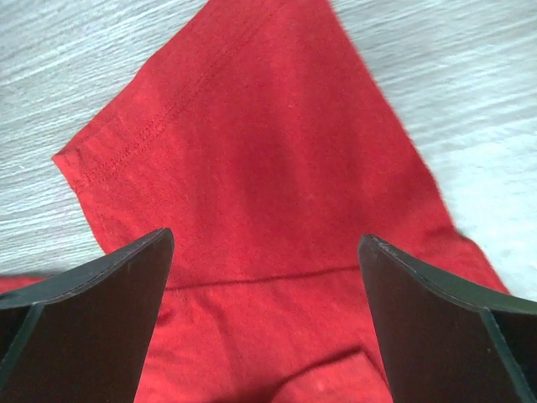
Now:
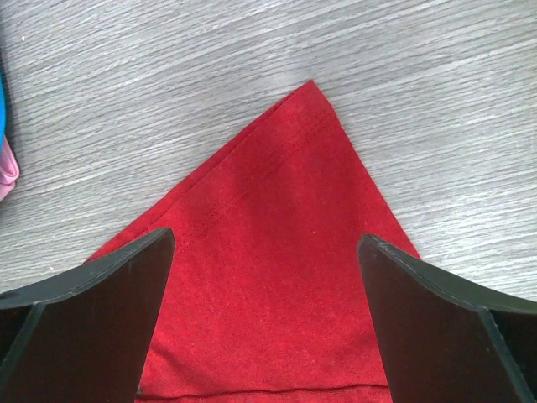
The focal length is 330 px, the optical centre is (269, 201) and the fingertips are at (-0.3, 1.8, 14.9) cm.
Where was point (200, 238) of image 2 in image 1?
[172, 120]
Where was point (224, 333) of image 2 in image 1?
[201, 223]
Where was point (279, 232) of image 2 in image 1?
[256, 109]
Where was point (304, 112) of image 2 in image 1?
out of view
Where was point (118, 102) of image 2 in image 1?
out of view
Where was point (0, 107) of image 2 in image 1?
out of view
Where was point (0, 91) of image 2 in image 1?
out of view
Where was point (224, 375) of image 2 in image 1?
[201, 267]
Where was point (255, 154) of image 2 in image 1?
[227, 22]
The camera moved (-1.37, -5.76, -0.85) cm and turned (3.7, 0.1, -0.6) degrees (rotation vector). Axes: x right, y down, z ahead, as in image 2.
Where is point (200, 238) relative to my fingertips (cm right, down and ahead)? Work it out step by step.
Same point in image 1: (172, 120)
Lens distortion: small
Corrected for the turn = (172, 120) rotated by (-3.7, -0.1, 0.6) degrees = (173, 141)
Shift in y = 141 − 238 = -97 px
Pixels from centre = 141 − 201 = -60 px
Depth = (focal length × move down − pixels from centre × move ahead) ÷ shift = (330 × (-5.76) − (-60) × (-0.85)) ÷ (-97) = (-1900.8 − 51) ÷ (-97) = -1951.8 ÷ (-97) = 20.1 cm
Right of the camera = (x − centre x) × depth ÷ focal length = (200 − 269) × 20.1 ÷ 330 = -4.2 cm
Down from the camera = (y − centre y) × depth ÷ focal length = (238 − 201) × 20.1 ÷ 330 = 2.3 cm
Offset = (right, down, depth) − fingertips = (-4.2, 2.3, 20.1) − (-0.3, 1.8, 14.9) = (-3.9, 0.5, 5.2) cm
Would closing now pinch that exact spot? no
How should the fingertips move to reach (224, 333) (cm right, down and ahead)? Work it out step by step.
Same point in image 1: (201, 223)
Lens distortion: small
Corrected for the turn = (201, 223) rotated by (-3.7, -0.1, 0.6) degrees = (200, 244)
Shift in y = 244 − 333 = -89 px
Pixels from centre = 244 − 201 = 43 px
Depth = (focal length × move down − pixels from centre × move ahead) ÷ shift = (330 × (-5.76) − 43 × (-0.85)) ÷ (-89) = (-1900.8 − (-36.55)) ÷ (-89) = -1864.25 ÷ (-89) = 20.9 cm
Right of the camera = (x − centre x) × depth ÷ focal length = (224 − 269) × 20.9 ÷ 330 = -2.8 cm
Down from the camera = (y − centre y) × depth ÷ focal length = (333 − 201) × 20.9 ÷ 330 = 8.4 cm
Offset = (right, down, depth) − fingertips = (-2.8, 8.4, 20.9) − (-0.3, 1.8, 14.9) = (-2.5, 6.6, 6.0) cm
Would closing now pinch that exact spot? no
